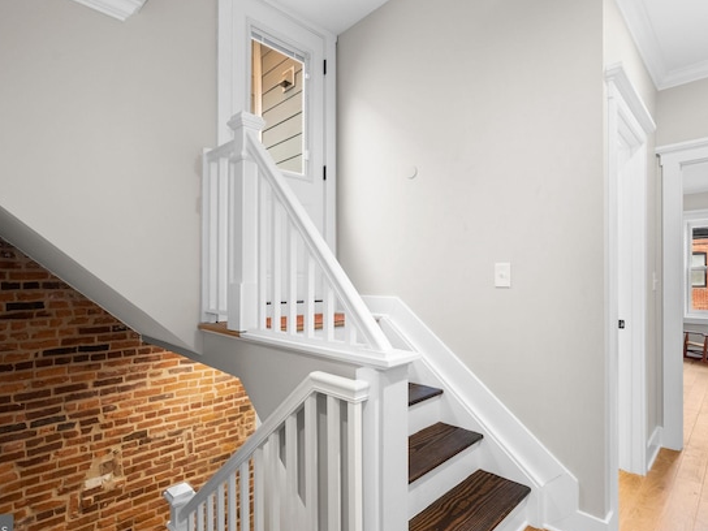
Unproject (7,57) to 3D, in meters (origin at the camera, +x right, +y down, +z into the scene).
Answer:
(-1.38, -0.82, 1.51)

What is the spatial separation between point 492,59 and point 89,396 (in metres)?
3.42

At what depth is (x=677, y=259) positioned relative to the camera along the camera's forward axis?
2.95m

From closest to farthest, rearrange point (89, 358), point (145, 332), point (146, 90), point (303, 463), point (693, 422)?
1. point (303, 463)
2. point (146, 90)
3. point (145, 332)
4. point (89, 358)
5. point (693, 422)

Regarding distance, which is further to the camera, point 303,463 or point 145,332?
point 145,332

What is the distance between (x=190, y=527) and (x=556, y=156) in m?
2.78

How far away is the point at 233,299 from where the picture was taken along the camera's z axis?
70.0 inches

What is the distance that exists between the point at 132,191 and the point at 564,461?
2438 millimetres

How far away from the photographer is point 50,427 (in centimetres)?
262

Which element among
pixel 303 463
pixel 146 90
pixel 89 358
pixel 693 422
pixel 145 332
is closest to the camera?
pixel 303 463

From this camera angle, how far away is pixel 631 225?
8.70 ft

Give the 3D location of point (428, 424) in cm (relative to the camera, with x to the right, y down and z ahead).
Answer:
(41, 89, 221)

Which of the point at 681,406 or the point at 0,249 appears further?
the point at 681,406

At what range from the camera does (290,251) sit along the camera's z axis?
5.26 feet

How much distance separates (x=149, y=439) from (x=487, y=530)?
8.50 feet

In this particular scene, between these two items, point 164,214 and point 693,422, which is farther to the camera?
point 693,422

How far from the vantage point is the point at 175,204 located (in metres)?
2.01

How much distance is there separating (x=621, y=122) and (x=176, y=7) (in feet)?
8.31

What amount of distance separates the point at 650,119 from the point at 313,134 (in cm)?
221

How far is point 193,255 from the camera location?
2084 mm

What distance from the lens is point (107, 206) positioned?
1777mm

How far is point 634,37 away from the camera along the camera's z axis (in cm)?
239

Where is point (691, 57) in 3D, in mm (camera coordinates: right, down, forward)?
(2278, -1404, 2755)
